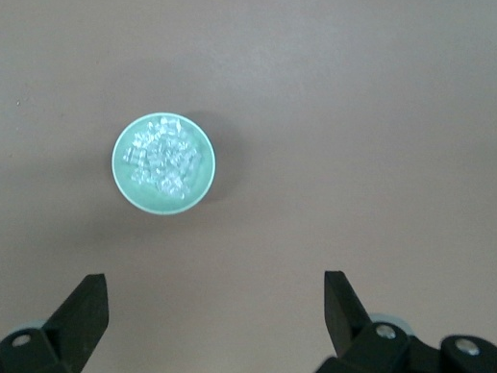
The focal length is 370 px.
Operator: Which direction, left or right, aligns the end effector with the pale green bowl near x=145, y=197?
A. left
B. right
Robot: A
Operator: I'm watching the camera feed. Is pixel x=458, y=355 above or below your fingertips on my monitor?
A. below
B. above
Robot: A
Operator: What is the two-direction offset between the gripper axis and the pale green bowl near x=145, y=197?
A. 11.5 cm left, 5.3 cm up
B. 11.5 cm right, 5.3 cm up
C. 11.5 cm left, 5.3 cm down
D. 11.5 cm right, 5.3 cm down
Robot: C
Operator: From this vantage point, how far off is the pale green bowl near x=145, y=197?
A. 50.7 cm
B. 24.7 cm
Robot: A
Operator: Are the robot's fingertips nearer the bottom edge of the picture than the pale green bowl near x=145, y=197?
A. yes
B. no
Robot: A
